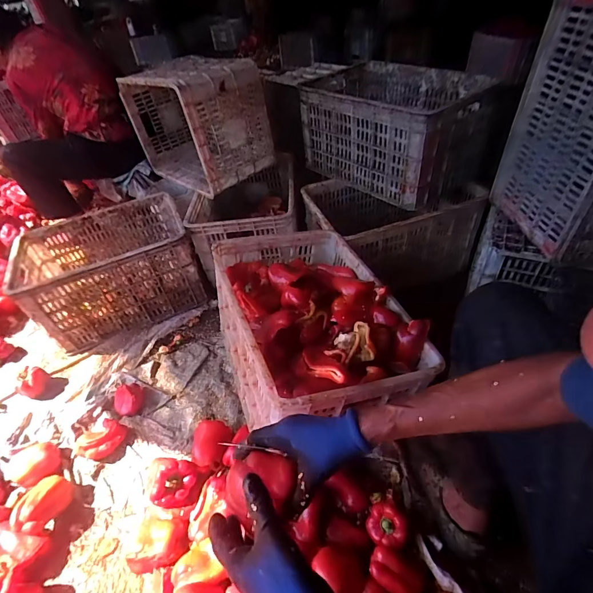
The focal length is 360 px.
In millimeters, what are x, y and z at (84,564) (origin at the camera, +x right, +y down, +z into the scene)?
(-449, 566, 753)

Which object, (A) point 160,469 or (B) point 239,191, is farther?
(B) point 239,191

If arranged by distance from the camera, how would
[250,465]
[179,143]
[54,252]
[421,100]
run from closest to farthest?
1. [250,465]
2. [421,100]
3. [54,252]
4. [179,143]

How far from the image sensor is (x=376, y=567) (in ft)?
2.056

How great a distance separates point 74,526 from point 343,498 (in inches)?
23.81

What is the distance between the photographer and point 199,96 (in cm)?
103.9

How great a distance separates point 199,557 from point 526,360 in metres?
0.666

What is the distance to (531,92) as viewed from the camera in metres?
0.787

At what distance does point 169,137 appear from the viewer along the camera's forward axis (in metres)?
1.548

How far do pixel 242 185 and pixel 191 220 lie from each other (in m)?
0.378

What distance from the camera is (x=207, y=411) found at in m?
0.985

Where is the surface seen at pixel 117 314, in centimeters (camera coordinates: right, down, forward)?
(-60.5, 6.1, 120.2)

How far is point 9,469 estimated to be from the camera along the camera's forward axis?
2.889ft

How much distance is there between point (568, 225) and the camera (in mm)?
751

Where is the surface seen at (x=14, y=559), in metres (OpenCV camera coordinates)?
(-0.574, 0.536, 0.724)

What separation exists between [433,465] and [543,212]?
24.62 inches

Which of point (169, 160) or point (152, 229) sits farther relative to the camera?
point (169, 160)

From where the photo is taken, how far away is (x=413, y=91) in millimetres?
1193

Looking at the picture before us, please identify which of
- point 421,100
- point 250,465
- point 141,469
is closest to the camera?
point 250,465

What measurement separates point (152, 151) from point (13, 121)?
4.443 feet

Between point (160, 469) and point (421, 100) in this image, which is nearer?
point (160, 469)

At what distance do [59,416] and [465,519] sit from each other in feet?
3.371

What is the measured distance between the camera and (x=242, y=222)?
112.7 cm
